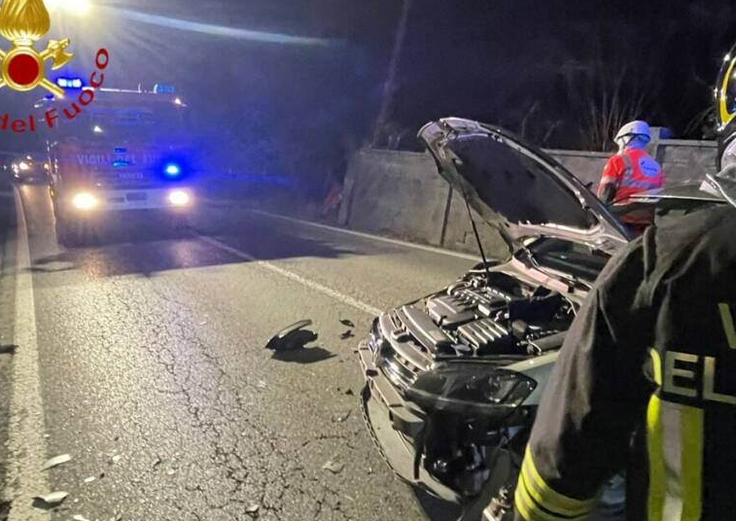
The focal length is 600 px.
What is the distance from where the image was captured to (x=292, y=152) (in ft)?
73.9

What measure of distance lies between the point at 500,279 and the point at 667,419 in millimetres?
2459

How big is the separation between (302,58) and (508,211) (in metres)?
20.8

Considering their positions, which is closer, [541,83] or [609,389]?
[609,389]

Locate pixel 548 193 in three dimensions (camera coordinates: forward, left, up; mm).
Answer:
(3464, -1059, 390)

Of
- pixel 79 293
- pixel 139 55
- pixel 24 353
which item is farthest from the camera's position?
pixel 139 55

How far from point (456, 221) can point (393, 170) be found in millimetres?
2538

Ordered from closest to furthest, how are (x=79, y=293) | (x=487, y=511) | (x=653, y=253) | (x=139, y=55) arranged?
1. (x=653, y=253)
2. (x=487, y=511)
3. (x=79, y=293)
4. (x=139, y=55)

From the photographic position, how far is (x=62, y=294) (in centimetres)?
733

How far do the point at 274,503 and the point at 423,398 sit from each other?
1.10 metres

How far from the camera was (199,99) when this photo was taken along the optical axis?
27.5 m

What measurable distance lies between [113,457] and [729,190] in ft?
11.3

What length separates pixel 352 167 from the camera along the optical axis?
548 inches

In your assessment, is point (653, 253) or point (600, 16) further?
point (600, 16)

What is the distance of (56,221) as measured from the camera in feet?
35.8

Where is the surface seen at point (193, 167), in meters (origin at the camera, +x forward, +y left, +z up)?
(11.27, 3.22, 1.73)

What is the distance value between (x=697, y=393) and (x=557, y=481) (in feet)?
1.37

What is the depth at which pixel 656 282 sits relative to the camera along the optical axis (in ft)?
3.81

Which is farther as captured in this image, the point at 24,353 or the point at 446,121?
the point at 24,353

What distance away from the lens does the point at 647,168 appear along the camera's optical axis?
5.70m

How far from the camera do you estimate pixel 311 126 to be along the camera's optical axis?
22773 mm

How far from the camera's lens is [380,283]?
293 inches

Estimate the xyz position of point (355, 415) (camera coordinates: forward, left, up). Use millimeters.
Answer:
(3980, 80, -1016)
